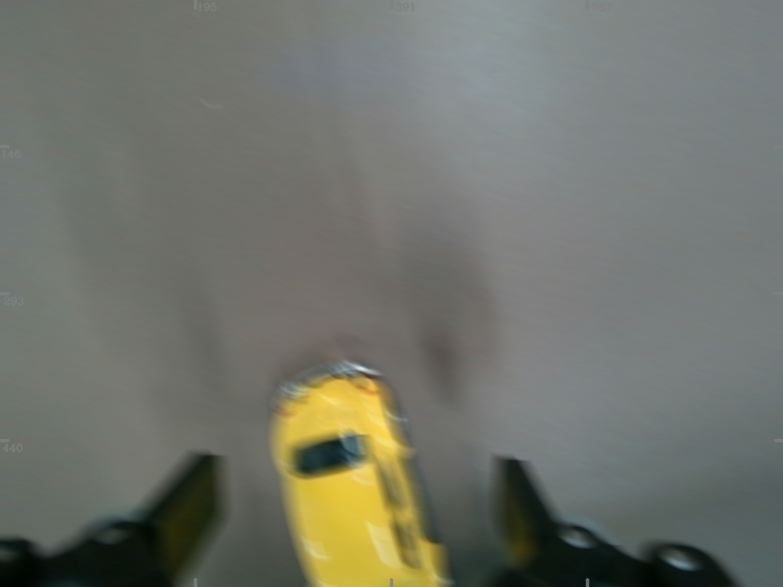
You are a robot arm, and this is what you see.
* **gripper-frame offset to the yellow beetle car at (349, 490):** 0.5 cm to the left, then 0.8 cm down, then 0.1 cm back
